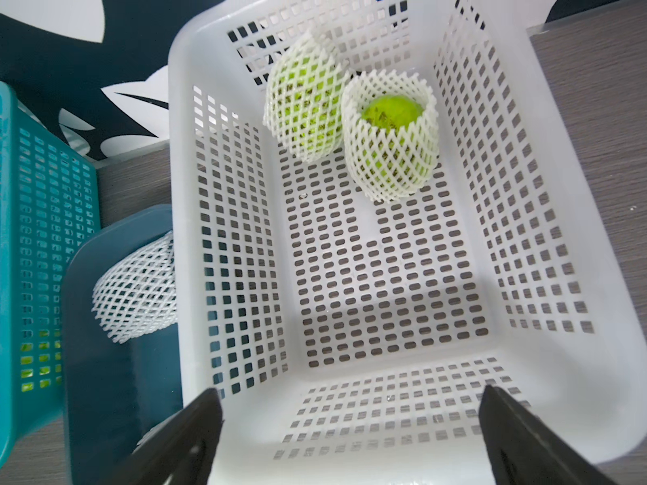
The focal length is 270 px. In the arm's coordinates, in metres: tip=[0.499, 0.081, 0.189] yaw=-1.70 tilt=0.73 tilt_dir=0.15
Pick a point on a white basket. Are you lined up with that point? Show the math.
White basket: at (402, 419)
Where the gripper would land if lowered vertically: (402, 347)
Error right in the image ≈ 0.005 m
Error up in the image ≈ -0.035 m
Image right, in the arm's axes = (cos(yaw), sin(yaw)) = (cos(-1.70), sin(-1.70)) = (-0.129, -0.992)
Image up, in the arm's axes = (-sin(yaw), cos(yaw)) = (0.992, -0.129)
Move = error right · image right + error up · image up = 0.005 · (-0.129, -0.992) + (-0.035) · (0.992, -0.129) = (-0.035, 0.000) m
New position = tip + move = (0.499, 0.081) + (-0.035, 0.000) = (0.464, 0.081) m
Length of the move = √((-0.035)² + 0.000²) = 0.035 m
Lined up (within 0.02 m)? 0.035 ≥ 0.02, so no
